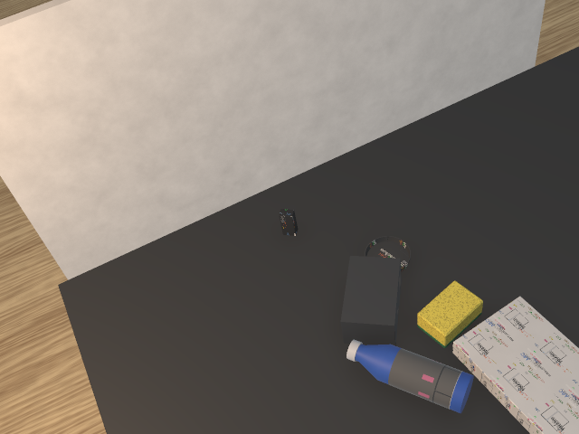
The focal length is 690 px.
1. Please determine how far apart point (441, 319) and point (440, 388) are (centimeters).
About 11.9cm.
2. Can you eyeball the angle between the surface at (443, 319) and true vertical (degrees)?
About 90 deg.
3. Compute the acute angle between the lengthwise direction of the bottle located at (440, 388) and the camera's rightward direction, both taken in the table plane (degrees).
About 28 deg.
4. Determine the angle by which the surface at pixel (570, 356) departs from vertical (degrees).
About 90 deg.
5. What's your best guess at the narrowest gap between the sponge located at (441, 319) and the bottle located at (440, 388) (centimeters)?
About 4.3cm.
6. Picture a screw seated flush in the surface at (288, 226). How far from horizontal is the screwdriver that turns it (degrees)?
About 0 deg.
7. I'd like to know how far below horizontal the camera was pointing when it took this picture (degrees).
About 48 deg.
